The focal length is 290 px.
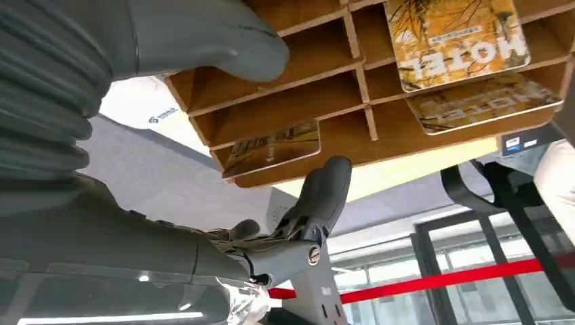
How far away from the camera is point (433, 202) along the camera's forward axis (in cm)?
279.2

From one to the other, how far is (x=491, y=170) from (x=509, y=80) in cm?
104.5

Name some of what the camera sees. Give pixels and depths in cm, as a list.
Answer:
- orange card (458, 40): 14.2 cm

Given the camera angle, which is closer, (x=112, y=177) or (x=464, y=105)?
(x=464, y=105)

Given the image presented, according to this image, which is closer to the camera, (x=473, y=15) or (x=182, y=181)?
(x=473, y=15)

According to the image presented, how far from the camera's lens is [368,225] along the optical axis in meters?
3.233

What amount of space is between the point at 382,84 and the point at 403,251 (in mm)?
3650

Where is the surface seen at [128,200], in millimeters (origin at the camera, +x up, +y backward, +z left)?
(-275, -2209, 1210)

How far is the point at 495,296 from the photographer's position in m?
2.676

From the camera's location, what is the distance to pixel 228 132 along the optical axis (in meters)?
0.189

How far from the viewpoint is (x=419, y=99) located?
166 millimetres

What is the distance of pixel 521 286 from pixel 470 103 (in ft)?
10.804

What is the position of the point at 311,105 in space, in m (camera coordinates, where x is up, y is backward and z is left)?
(0.036, -0.181, -0.014)

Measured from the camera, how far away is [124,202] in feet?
7.324

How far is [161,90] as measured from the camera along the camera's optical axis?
10.19 inches

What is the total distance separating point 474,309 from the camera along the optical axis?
2.730 metres

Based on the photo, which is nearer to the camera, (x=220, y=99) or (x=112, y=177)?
(x=220, y=99)

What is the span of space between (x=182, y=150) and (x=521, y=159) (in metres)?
1.552
